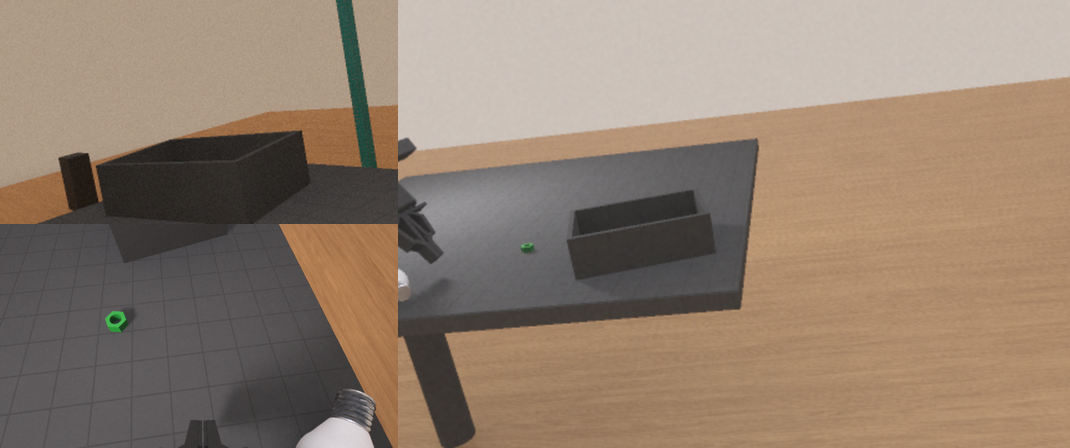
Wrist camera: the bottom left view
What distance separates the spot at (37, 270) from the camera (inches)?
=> 10.7in
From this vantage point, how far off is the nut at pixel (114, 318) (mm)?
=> 231mm
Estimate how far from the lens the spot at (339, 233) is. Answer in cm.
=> 129.2cm
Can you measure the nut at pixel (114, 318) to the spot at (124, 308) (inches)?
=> 0.7in
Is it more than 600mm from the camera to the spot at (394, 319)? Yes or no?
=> Yes
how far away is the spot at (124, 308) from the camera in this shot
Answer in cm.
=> 24.2cm
